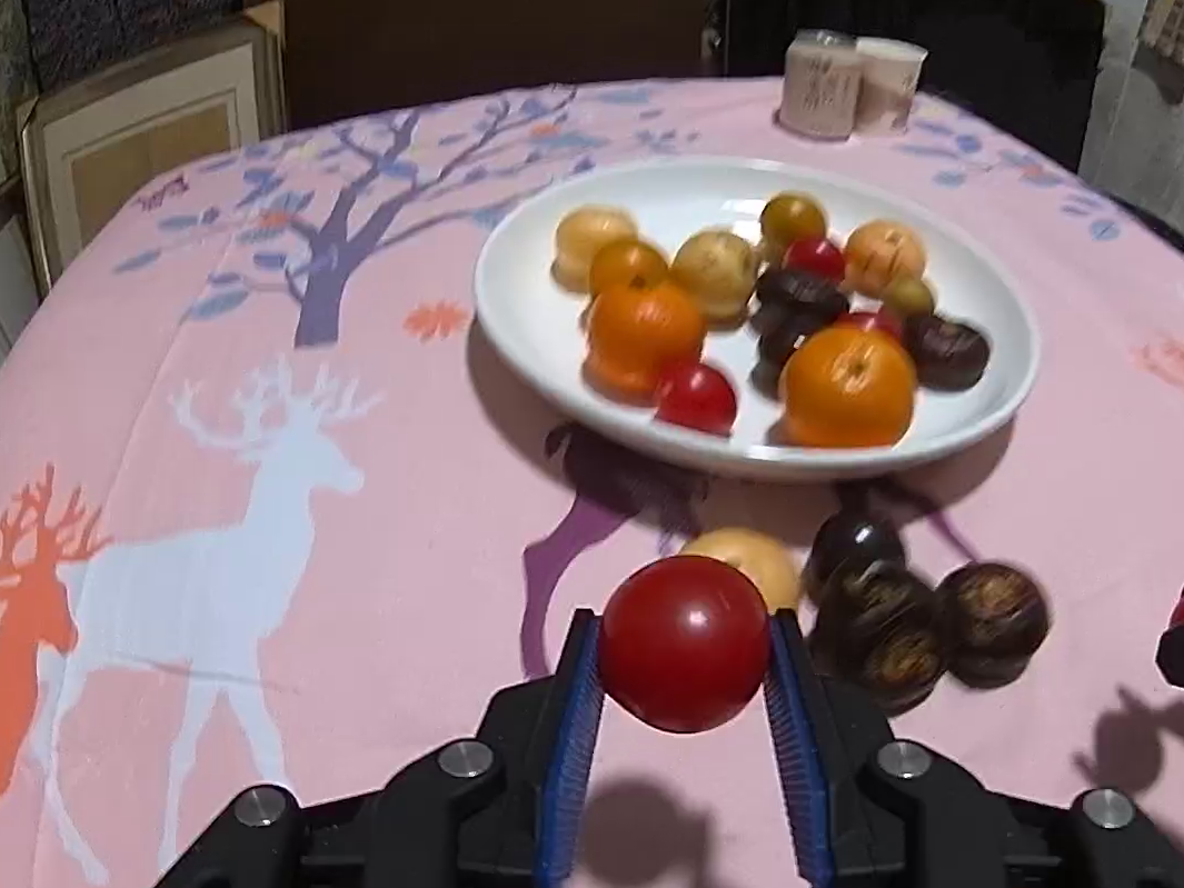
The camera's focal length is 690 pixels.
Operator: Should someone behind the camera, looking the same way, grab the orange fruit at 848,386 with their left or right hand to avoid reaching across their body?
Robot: right
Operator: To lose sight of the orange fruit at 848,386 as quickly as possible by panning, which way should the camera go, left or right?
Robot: left
